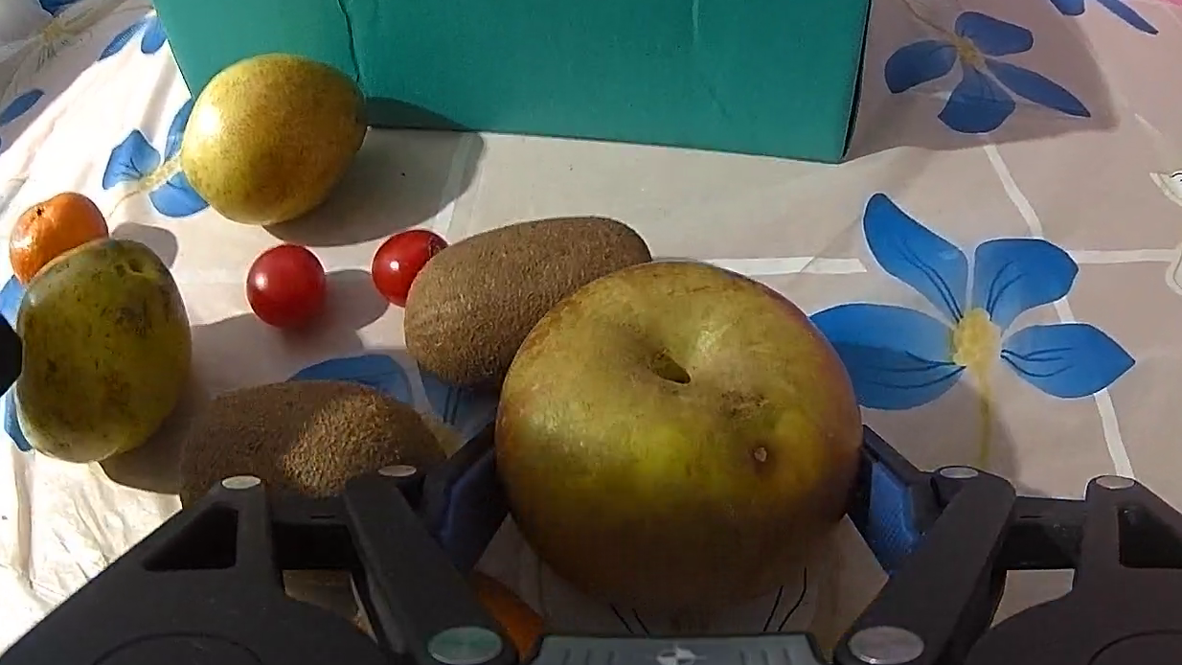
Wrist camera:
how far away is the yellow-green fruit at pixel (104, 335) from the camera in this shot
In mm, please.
Approximately 136 mm

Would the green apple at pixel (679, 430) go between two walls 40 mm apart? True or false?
False

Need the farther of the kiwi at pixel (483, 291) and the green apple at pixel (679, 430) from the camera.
The kiwi

